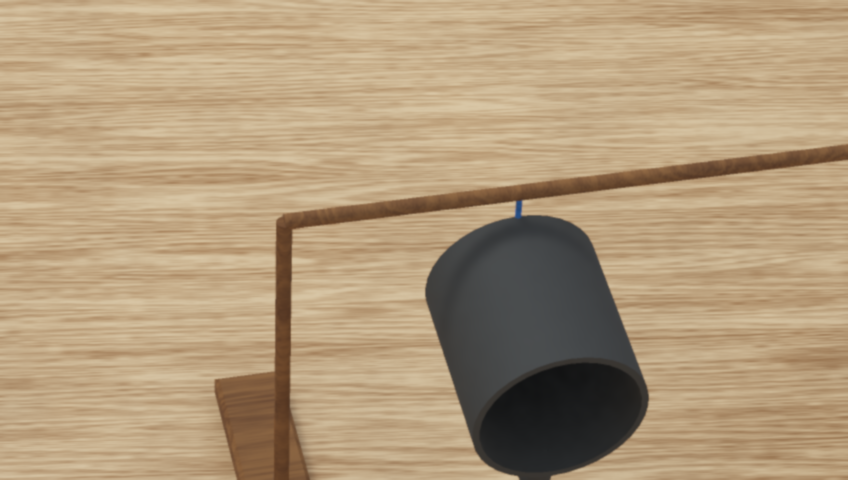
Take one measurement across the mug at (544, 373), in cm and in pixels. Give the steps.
Actual span ≈ 10.6 cm
Edges: (490, 223), (579, 468)
Apparent span = √((579 - 490)² + (468 - 223)²) = 261 px
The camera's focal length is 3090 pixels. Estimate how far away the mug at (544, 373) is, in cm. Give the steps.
Depth = focal length × actual span / apparent span = 3090 × 10.6 / 261 = 125.5 cm
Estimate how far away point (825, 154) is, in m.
1.27
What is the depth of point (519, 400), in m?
1.28
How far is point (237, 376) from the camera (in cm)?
139.0
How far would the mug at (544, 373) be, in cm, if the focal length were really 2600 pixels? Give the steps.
Depth = focal length × actual span / apparent span = 2600 × 10.6 / 261 = 105.6 cm
